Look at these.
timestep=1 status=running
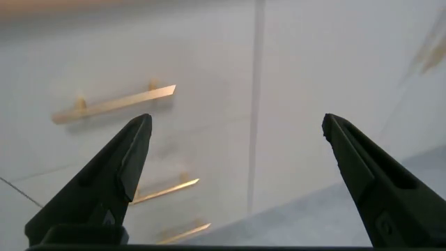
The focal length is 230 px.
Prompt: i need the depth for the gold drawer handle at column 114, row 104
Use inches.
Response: 11.5

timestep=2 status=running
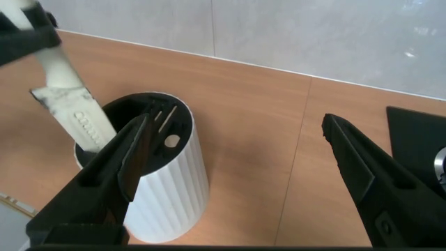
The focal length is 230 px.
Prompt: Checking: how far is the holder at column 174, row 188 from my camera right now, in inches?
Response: 10.8

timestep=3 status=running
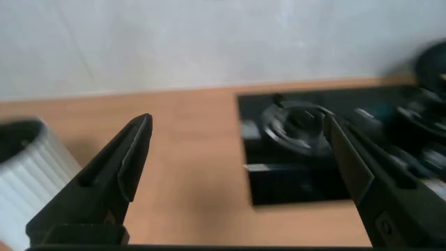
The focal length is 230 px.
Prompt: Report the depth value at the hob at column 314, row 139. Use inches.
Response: 21.8

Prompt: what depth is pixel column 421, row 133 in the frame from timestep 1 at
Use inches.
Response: 26.9

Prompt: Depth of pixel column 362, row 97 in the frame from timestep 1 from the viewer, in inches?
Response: 17.9

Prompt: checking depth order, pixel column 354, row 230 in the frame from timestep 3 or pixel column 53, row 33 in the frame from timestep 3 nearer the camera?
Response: pixel column 354, row 230 in the frame from timestep 3

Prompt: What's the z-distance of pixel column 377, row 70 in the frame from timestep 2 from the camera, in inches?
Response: 22.2

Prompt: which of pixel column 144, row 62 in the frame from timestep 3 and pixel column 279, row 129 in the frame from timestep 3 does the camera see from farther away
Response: pixel column 144, row 62 in the frame from timestep 3

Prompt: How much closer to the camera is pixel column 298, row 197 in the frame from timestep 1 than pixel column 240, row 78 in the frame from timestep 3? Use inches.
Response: 4.3

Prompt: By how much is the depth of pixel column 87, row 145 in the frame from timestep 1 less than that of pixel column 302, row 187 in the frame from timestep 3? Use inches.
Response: 5.8

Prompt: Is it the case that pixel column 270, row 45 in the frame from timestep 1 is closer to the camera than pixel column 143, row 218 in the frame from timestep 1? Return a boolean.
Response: True

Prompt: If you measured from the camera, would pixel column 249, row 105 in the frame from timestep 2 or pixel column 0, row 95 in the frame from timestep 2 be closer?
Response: pixel column 249, row 105 in the frame from timestep 2

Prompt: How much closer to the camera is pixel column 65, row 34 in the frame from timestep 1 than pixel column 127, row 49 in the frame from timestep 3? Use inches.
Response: 19.7

